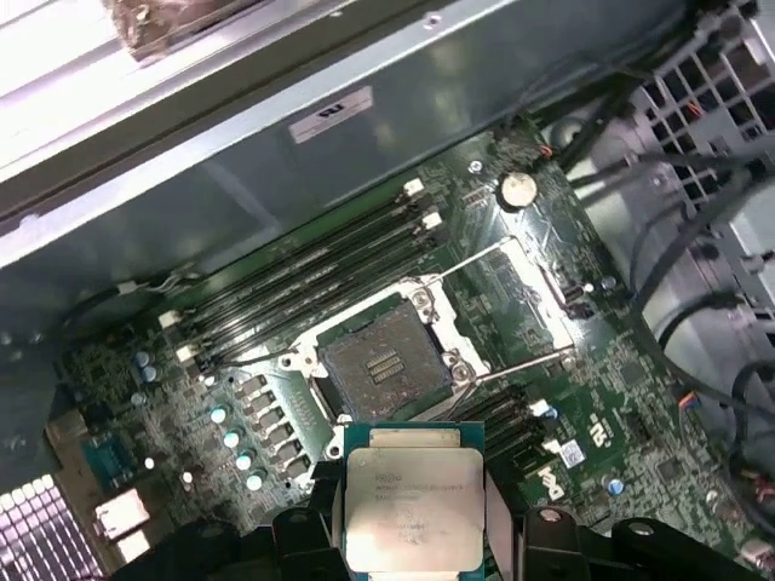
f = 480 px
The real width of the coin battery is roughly 24 millimeters.
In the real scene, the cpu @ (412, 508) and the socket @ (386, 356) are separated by 128 millimeters, point to point.
